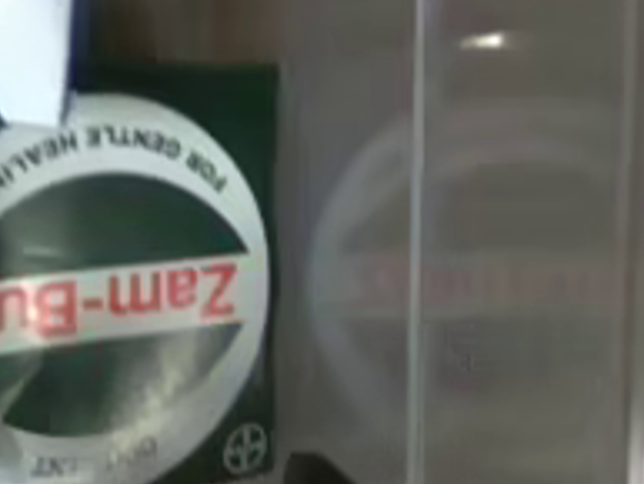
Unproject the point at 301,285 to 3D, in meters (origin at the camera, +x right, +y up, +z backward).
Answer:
(-0.004, -0.007, -0.196)

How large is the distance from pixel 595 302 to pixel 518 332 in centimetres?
1.5

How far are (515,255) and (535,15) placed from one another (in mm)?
43

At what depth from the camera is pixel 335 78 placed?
7.53 inches

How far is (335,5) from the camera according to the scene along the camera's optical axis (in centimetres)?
18.9

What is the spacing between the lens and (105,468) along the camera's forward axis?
0.16m

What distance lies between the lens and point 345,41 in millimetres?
191

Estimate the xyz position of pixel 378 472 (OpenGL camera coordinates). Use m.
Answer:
(0.009, -0.041, -0.207)

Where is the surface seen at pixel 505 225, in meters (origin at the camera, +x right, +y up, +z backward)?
(0.031, 0.004, -0.207)

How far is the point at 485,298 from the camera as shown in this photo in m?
0.21

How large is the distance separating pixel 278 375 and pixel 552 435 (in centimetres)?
5.3

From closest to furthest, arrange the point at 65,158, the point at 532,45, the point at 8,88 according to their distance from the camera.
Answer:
the point at 8,88
the point at 65,158
the point at 532,45

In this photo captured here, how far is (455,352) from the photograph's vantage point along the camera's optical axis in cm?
20.8

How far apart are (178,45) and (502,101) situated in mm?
59

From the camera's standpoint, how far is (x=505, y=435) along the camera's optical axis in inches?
8.41

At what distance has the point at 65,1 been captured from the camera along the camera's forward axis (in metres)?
0.10

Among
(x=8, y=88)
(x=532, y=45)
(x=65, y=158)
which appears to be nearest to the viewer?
(x=8, y=88)

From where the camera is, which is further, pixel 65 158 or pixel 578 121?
pixel 578 121

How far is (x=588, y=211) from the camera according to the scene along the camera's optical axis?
211 mm

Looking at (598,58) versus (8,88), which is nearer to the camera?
(8,88)

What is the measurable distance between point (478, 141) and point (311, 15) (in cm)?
3.8

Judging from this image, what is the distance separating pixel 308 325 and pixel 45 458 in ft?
0.19
